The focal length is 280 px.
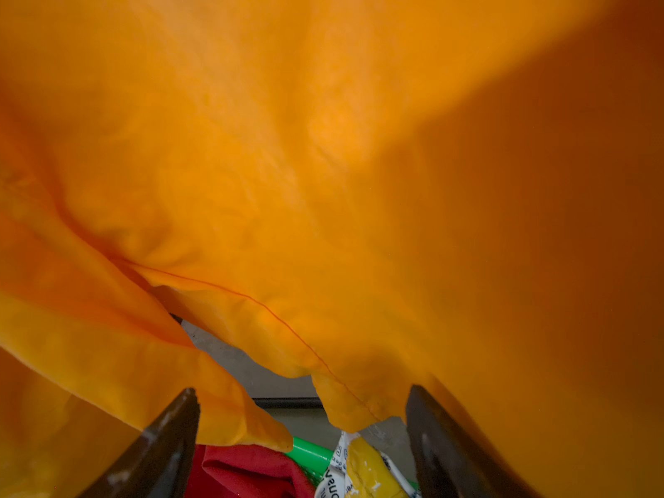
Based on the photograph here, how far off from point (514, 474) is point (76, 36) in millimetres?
172

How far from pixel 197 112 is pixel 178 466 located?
104 millimetres

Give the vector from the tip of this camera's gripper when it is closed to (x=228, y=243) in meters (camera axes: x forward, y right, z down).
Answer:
(0.026, -0.036, -0.052)

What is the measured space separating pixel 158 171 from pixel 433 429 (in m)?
0.125

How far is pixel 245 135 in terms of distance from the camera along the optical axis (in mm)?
91

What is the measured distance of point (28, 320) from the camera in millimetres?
80

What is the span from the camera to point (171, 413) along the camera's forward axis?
0.248 ft

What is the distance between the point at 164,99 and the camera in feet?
0.296

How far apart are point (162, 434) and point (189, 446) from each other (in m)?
0.022

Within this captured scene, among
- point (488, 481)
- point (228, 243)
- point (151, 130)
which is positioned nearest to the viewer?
point (488, 481)

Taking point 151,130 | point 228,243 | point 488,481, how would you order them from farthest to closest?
point 228,243 → point 151,130 → point 488,481

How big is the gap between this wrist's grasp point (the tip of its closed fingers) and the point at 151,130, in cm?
10.7

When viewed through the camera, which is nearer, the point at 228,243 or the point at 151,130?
the point at 151,130

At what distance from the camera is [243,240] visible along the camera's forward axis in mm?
118

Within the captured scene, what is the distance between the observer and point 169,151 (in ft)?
0.330

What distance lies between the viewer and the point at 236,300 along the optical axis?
134 millimetres

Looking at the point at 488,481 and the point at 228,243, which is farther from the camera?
the point at 228,243

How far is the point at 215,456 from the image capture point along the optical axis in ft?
0.887

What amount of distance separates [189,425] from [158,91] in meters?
0.103

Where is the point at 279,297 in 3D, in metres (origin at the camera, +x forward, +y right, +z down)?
(0.128, -0.025, 0.021)

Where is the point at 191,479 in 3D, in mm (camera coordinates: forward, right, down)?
(260, -138, 210)

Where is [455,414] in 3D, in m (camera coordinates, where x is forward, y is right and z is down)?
(0.093, 0.038, 0.048)

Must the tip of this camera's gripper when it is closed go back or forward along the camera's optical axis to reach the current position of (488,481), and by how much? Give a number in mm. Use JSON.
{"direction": "back", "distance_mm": 31}

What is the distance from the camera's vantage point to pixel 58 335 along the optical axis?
8.5 centimetres

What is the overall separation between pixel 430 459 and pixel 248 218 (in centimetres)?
9.7
